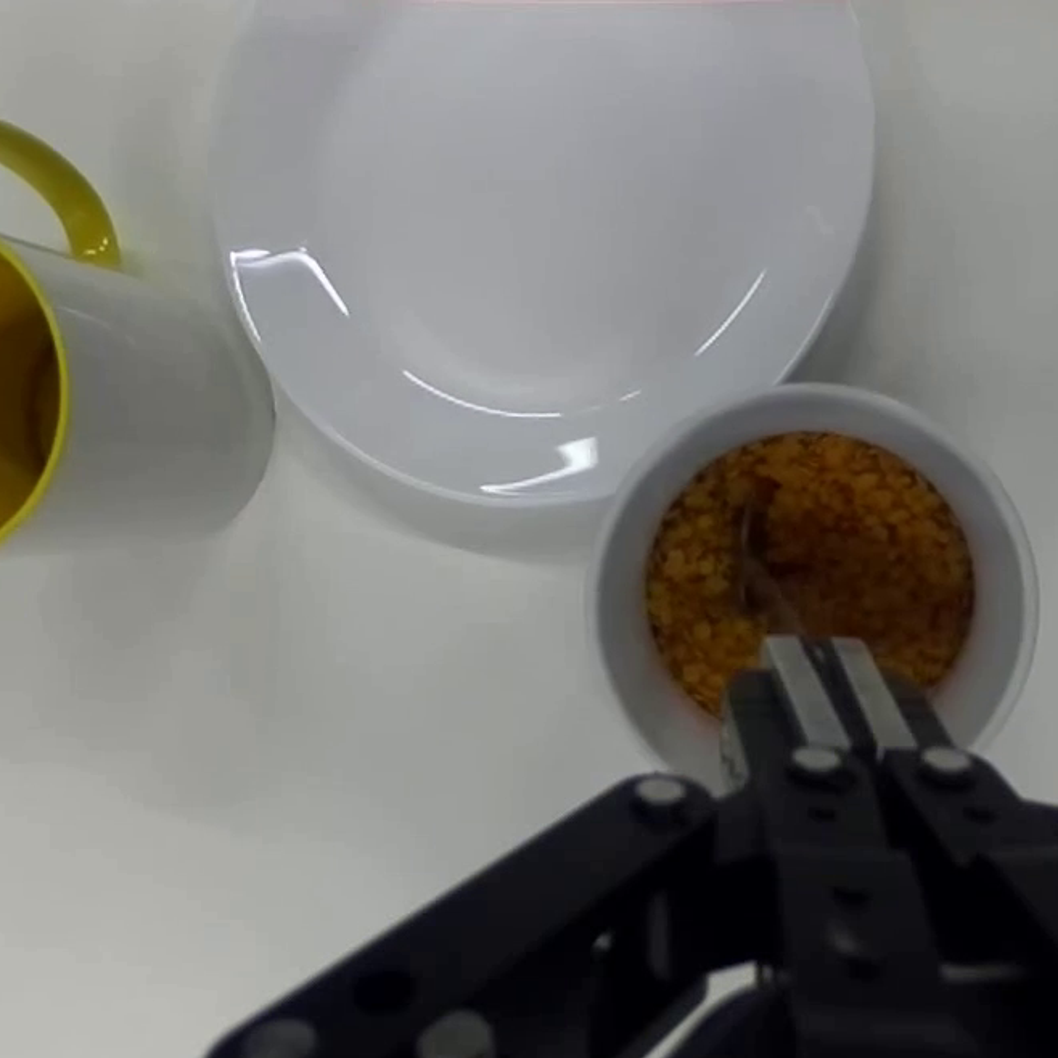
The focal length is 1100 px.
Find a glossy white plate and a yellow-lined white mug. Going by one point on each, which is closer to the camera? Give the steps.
Glossy white plate: at (553, 211), depth ≈ 31.8 cm
Yellow-lined white mug: at (166, 401), depth ≈ 28.6 cm
Compare the depths: 28.6 < 31.8
Answer: yellow-lined white mug
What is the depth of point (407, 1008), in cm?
9.2
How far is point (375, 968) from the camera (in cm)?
9.2
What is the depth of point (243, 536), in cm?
34.7
